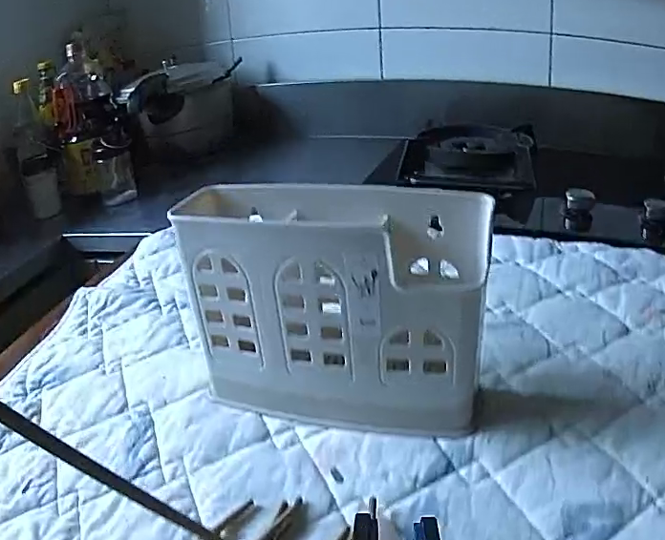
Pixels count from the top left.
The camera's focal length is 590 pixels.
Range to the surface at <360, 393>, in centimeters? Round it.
36 cm.
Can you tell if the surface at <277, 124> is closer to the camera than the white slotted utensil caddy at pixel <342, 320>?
No.
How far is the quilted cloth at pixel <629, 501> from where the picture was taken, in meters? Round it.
0.29 m.
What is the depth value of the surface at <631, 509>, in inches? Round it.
11 in.
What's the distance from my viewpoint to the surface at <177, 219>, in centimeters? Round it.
35 cm.
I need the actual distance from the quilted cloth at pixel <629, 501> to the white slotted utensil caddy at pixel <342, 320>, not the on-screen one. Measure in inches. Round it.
8 in.
